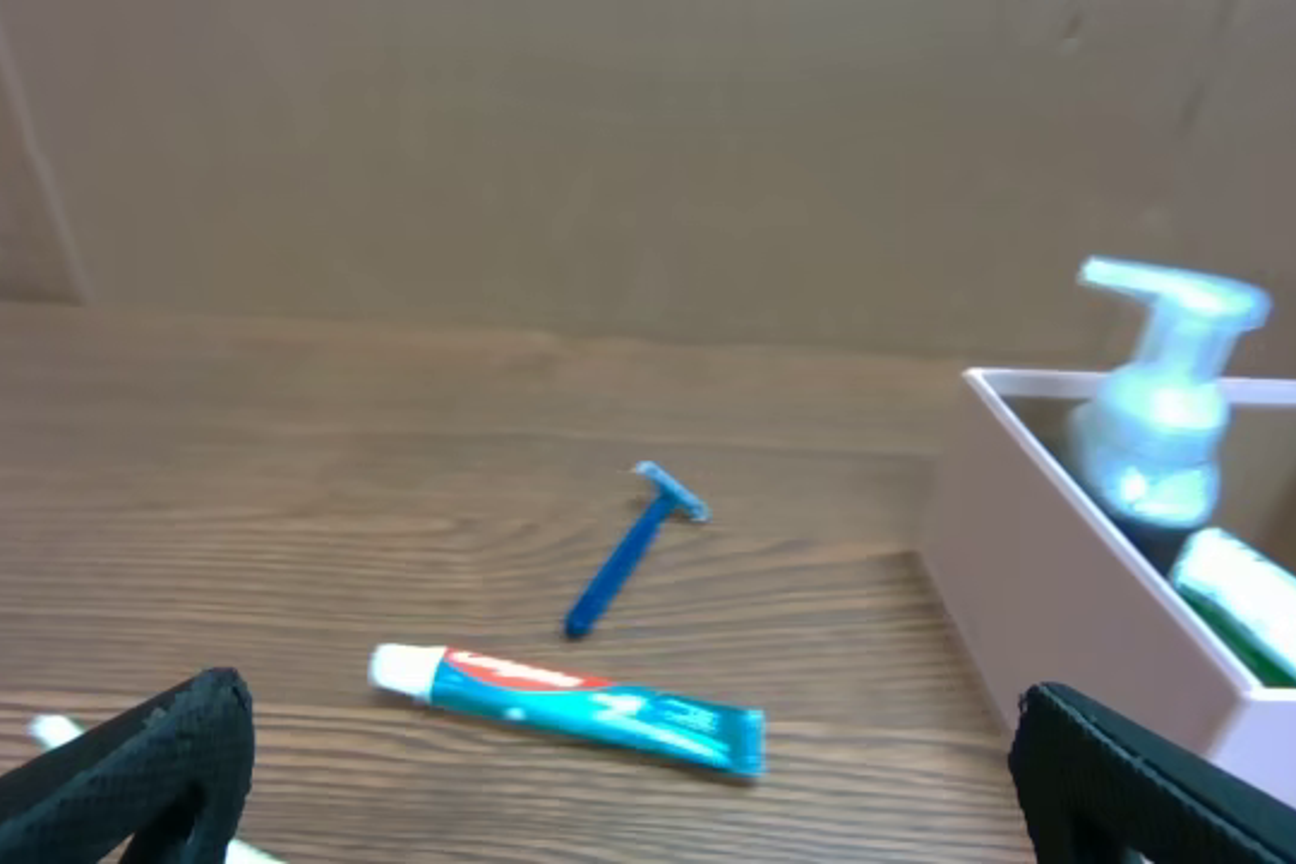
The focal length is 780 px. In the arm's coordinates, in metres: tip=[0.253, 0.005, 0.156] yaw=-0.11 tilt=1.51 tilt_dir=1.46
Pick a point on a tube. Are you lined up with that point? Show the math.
Tube: at (666, 723)
Where the gripper would land if lowered straight down: below the picture
Error right in the picture ~ 0.022 m
Error up in the picture ~ 0.124 m
Picture right, in the arm's axes = (cos(yaw), sin(yaw)) = (cos(-0.11), sin(-0.11)) = (0.994, -0.110)
Picture up, in the arm's axes = (-sin(yaw), cos(yaw)) = (0.110, 0.994)
Move = error right * picture right + error up * picture up = 0.022 * (0.994, -0.110) + 0.124 * (0.110, 0.994) = (0.036, 0.121) m
Goal = tip + move = (0.253, 0.005) + (0.036, 0.121) = (0.289, 0.126) m
Length of the move = sqrt(0.036**2 + 0.121**2) = 0.126 m
Lined up (within 0.02 m)? 0.126 >= 0.02, so no
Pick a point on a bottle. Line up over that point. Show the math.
Bottle: at (1146, 430)
Where the gripper would land if lowered straight down: below the picture
Error right in the picture ~ 0.181 m
Error up in the picture ~ 0.170 m
Picture right, in the arm's axes = (cos(yaw), sin(yaw)) = (cos(-0.11), sin(-0.11)) = (0.994, -0.110)
Picture up, in the arm's axes = (-sin(yaw), cos(yaw)) = (0.110, 0.994)
Move = error right * picture right + error up * picture up = 0.181 * (0.994, -0.110) + 0.170 * (0.110, 0.994) = (0.199, 0.149) m
Goal = tip + move = (0.253, 0.005) + (0.199, 0.149) = (0.452, 0.154) m
Length of the move = sqrt(0.199**2 + 0.149**2) = 0.249 m
Already lined up (within 0.02 m)? 0.249 >= 0.02, so no
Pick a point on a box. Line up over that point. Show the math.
Box: at (1071, 615)
Where the gripper would land if lowered straight down: below the picture
Error right in the picture ~ 0.154 m
Error up in the picture ~ 0.131 m
Picture right, in the arm's axes = (cos(yaw), sin(yaw)) = (cos(-0.11), sin(-0.11)) = (0.994, -0.110)
Picture up, in the arm's axes = (-sin(yaw), cos(yaw)) = (0.110, 0.994)
Move = error right * picture right + error up * picture up = 0.154 * (0.994, -0.110) + 0.131 * (0.110, 0.994) = (0.167, 0.113) m
Goal = tip + move = (0.253, 0.005) + (0.167, 0.113) = (0.420, 0.118) m
Length of the move = sqrt(0.167**2 + 0.113**2) = 0.202 m
Already lined up (within 0.02 m)? 0.202 >= 0.02, so no
